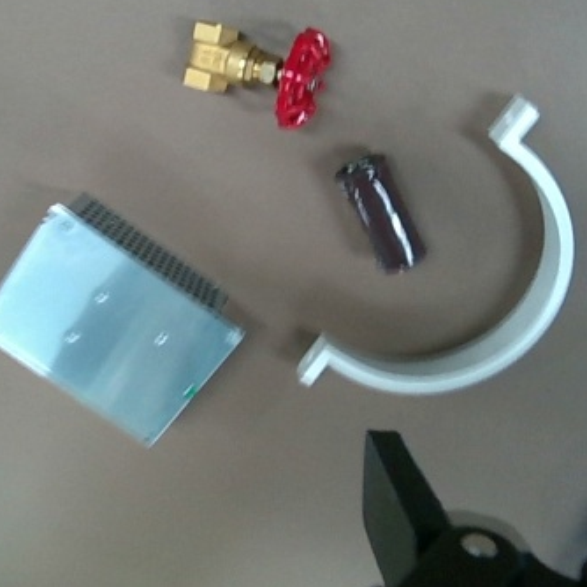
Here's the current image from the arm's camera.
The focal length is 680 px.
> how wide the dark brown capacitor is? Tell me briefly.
The breadth of the dark brown capacitor is about 2.5 centimetres.
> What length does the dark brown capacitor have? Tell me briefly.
The longest visible dimension of the dark brown capacitor is 6.7 centimetres.
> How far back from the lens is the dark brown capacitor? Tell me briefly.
Measured from the camera, the dark brown capacitor is 37.1 centimetres away.
